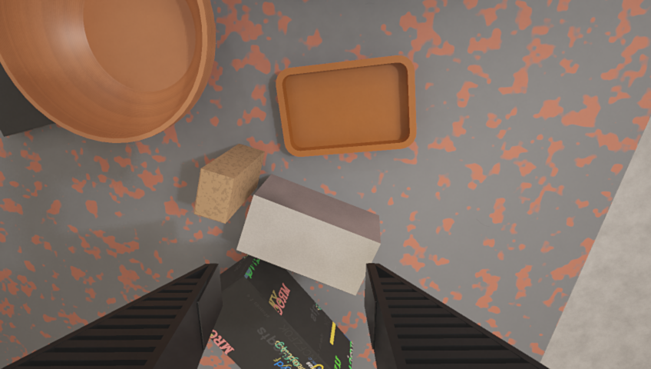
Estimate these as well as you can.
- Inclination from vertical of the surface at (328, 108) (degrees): 90°
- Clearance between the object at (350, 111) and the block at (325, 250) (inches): 0.8 inches
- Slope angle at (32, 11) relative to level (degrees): 60°
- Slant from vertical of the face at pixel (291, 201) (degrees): 0°
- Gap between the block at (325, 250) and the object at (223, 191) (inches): 0.2 inches
